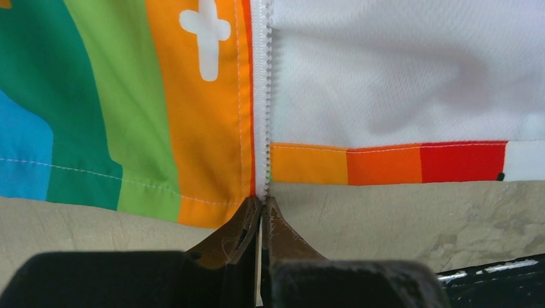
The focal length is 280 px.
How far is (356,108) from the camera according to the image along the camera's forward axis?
12.8cm

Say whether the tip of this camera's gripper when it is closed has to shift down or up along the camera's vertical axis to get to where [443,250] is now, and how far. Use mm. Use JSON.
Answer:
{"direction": "down", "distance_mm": 32}

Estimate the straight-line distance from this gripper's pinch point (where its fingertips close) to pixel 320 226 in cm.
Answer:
3.9

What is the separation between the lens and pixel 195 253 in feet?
0.241

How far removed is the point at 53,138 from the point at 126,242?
72mm

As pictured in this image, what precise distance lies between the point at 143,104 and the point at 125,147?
0.088ft

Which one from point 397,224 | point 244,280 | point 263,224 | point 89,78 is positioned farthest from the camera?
point 397,224

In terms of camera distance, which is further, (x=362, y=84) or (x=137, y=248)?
(x=137, y=248)

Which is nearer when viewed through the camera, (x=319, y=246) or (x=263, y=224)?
(x=263, y=224)

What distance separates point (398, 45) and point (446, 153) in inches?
2.46

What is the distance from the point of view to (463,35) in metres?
0.112

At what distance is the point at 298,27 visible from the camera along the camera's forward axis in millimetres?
114

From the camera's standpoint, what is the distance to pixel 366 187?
5.88 inches

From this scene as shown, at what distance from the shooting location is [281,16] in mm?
113

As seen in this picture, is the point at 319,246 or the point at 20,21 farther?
the point at 319,246

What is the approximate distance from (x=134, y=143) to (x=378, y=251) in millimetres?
152

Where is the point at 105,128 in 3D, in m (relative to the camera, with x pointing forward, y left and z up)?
(0.136, 0.085, 0.014)

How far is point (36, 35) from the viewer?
0.120m

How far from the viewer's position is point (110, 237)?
168 mm

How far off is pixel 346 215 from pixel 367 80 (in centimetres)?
7.6

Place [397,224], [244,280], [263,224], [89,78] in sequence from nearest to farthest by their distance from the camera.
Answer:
[244,280], [263,224], [89,78], [397,224]

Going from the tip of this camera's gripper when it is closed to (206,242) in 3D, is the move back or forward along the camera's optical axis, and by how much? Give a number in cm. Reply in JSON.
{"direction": "back", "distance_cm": 6.4}

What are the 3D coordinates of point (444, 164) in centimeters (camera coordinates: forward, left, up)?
(14.2, -8.7, -0.4)

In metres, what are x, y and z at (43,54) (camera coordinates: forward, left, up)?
(0.123, 0.105, 0.046)

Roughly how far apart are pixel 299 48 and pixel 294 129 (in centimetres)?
3.7

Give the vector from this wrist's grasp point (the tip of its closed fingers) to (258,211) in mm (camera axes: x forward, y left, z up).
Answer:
(-32, 0, 2)

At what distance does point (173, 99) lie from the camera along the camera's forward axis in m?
0.128
